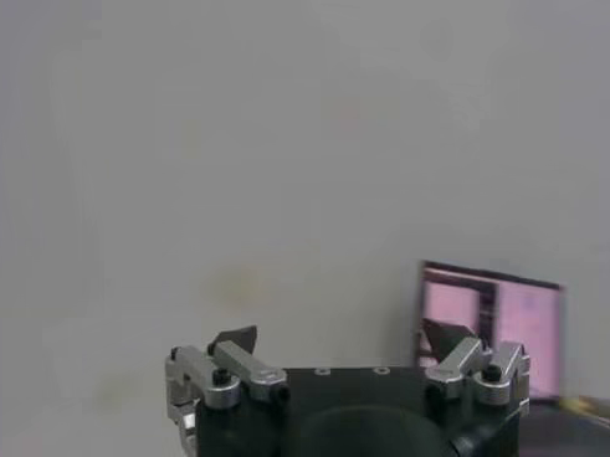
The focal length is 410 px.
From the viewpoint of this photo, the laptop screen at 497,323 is 76.4 cm away.
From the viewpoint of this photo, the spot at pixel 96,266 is 65.1 cm away.
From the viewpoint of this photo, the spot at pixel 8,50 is 63.8 cm away.
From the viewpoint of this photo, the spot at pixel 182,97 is 70.9 cm away.
